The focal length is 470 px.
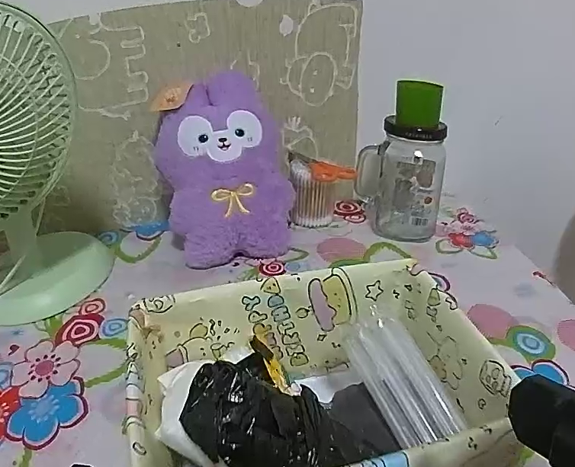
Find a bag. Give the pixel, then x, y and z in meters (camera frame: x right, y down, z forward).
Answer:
(268,422), at (-0.009, 0.085, 0.200)

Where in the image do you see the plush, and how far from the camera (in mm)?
(227, 170), 485 mm

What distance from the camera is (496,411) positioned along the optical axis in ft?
0.724

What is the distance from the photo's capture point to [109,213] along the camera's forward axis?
0.594 m

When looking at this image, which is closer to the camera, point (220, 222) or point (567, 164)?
point (220, 222)

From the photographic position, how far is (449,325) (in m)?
0.269

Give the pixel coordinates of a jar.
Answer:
(406, 178)

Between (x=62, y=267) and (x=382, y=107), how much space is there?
0.449 metres

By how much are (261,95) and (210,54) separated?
0.275 ft

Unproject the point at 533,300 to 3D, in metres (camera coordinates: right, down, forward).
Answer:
(0.258, 0.060, 0.442)

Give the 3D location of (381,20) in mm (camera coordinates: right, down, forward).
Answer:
(118, -285, 563)

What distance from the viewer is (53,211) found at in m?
0.570

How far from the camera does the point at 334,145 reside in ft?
2.060

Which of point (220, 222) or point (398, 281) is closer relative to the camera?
point (398, 281)

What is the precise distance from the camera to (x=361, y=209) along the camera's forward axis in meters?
0.631

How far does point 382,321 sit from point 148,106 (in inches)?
16.13

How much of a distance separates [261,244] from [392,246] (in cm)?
15.5

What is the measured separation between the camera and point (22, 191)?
360mm

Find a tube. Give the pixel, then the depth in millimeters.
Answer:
[398, 382], 252 millimeters

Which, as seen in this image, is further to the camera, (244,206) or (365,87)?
(365,87)

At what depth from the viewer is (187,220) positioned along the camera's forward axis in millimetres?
489
